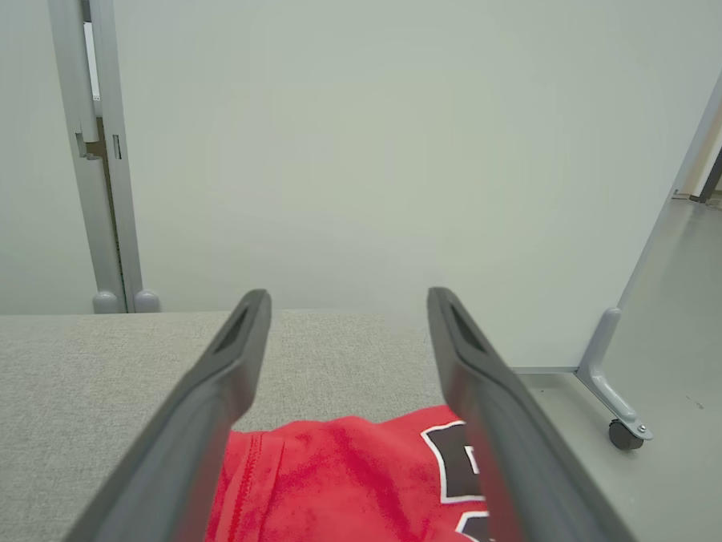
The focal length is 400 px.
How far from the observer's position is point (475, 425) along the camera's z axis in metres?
0.079

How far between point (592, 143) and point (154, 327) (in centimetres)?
75.2

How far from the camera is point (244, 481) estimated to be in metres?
0.182

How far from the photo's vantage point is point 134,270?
654 mm

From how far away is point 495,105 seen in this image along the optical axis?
65.4cm

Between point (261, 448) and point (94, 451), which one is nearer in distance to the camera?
point (261, 448)

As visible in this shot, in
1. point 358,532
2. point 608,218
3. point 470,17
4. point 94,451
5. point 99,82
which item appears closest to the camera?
point 358,532

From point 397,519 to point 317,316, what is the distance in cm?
29.8

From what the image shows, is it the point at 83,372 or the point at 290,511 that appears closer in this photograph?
the point at 290,511

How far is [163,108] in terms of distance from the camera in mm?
554

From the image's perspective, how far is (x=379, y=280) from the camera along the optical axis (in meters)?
0.758

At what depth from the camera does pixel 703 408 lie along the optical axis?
119.7 centimetres

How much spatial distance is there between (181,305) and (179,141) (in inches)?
11.44

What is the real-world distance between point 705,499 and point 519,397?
122.8 centimetres

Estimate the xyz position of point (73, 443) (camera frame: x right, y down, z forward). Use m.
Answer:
(-0.190, 0.115, 0.246)

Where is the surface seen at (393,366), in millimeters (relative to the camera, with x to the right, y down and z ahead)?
(32, 92, 392)

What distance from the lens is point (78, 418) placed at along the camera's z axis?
26.4 centimetres

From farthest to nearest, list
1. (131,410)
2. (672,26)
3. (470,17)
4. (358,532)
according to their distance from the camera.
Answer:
(672,26)
(470,17)
(131,410)
(358,532)

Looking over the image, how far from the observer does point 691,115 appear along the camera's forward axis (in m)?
0.726

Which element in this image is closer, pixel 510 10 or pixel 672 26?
pixel 510 10

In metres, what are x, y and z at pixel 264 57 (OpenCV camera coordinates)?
(-0.139, -0.307, 0.554)

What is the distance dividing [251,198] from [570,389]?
1006 mm

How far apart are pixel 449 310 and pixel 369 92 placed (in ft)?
1.901
